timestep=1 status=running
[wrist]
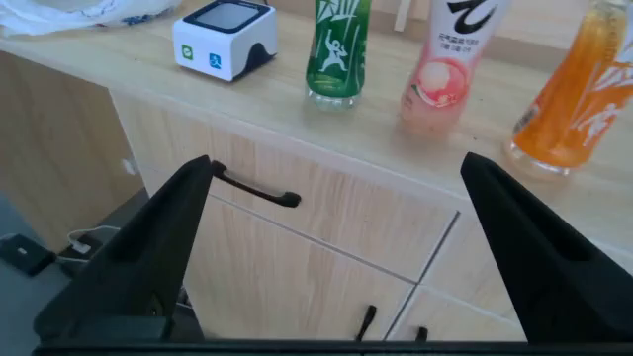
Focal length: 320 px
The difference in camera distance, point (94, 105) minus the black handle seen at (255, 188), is 31.2 inches.
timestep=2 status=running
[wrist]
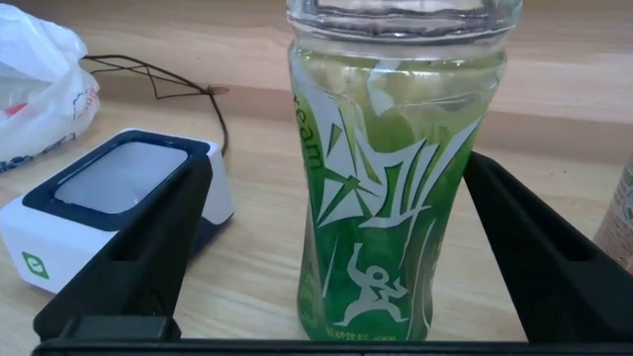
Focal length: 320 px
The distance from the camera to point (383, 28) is 3.0 inches.
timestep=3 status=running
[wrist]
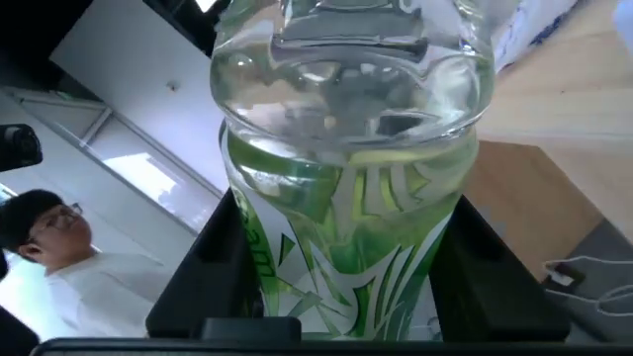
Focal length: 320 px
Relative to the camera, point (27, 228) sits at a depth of 33.2 inches.
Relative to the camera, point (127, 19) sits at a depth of 90.5 inches.
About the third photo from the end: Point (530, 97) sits 17.8 inches from the camera.
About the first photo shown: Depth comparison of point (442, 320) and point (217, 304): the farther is point (217, 304).
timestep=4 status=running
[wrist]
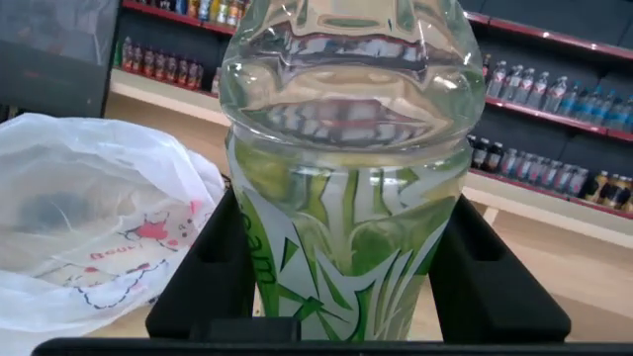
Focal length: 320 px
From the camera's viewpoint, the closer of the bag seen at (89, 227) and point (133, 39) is the bag seen at (89, 227).
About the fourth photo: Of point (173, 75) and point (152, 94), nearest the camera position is point (152, 94).
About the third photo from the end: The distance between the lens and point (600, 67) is 16.2 inches.
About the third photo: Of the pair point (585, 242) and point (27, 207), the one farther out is point (585, 242).
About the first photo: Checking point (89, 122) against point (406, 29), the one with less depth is point (406, 29).
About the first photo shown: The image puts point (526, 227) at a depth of 3.4 inches.
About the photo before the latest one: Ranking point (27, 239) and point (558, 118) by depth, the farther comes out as point (27, 239).
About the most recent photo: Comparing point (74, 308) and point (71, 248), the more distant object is point (71, 248).
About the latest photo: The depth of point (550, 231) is 23.6 inches.
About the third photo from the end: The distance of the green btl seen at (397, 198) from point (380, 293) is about 1.8 inches.
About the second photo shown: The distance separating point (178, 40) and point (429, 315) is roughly 24.7 inches.
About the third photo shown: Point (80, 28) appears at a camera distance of 90.1 inches.
